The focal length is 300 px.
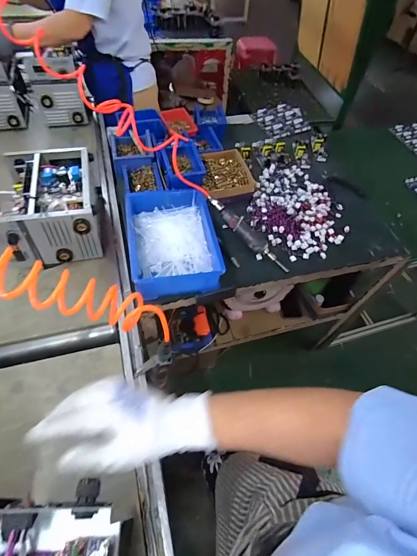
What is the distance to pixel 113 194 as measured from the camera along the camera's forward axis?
0.966 metres

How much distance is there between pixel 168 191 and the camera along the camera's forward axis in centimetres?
83.1

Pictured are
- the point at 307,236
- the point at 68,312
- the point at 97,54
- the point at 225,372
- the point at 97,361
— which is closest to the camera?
the point at 68,312

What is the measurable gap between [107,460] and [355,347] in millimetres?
1478

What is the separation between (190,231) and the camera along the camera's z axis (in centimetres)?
79.6

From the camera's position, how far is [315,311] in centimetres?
113.2

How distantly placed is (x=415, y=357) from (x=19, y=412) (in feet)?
5.595

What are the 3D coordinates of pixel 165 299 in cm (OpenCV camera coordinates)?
(-10.4, 5.2, 72.4)

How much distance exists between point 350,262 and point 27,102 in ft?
4.277

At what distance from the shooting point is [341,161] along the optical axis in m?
1.065

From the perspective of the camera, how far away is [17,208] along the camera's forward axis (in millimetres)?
726

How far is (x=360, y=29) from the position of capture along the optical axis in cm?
180.2

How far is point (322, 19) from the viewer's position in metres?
2.108

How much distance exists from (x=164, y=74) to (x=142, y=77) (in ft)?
4.365

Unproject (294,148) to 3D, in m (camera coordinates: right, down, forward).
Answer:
(0.310, -0.463, 1.098)

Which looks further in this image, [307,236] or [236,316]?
[236,316]

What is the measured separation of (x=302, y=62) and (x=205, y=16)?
847mm

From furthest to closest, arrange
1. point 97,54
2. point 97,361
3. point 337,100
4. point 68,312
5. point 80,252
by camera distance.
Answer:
point 337,100 > point 97,54 > point 80,252 > point 97,361 > point 68,312

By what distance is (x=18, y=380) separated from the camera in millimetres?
612

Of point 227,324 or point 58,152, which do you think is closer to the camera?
point 58,152

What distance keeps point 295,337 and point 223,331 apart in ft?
1.627

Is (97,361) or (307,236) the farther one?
(307,236)

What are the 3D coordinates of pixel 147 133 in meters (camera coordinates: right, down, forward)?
(-0.202, -0.475, 1.001)
